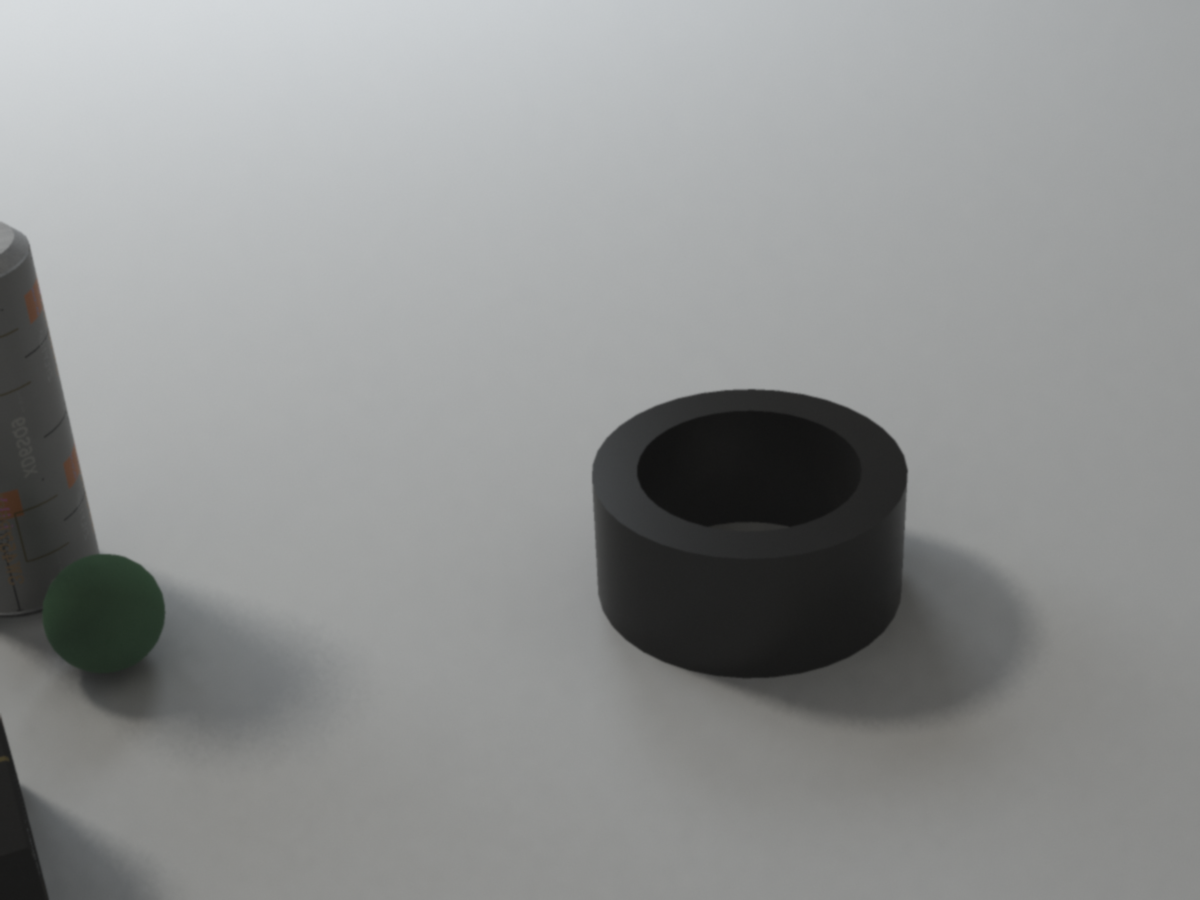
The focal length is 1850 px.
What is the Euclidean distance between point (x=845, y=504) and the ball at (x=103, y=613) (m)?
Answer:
As the crow flies, point (x=845, y=504) to the ball at (x=103, y=613) is 0.244 m.
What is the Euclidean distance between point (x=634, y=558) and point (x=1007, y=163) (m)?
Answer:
As the crow flies, point (x=634, y=558) to point (x=1007, y=163) is 0.441 m.
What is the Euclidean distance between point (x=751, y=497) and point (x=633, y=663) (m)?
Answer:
As the crow flies, point (x=751, y=497) to point (x=633, y=663) is 0.093 m.
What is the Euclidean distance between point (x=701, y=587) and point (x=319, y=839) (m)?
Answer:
As the crow flies, point (x=701, y=587) to point (x=319, y=839) is 0.142 m.
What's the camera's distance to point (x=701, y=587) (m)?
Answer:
The estimated depth of point (x=701, y=587) from the camera is 0.592 m.
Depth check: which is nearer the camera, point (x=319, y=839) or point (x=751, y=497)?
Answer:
Looking at point (x=319, y=839) and point (x=751, y=497), the camera sits closer to point (x=319, y=839).
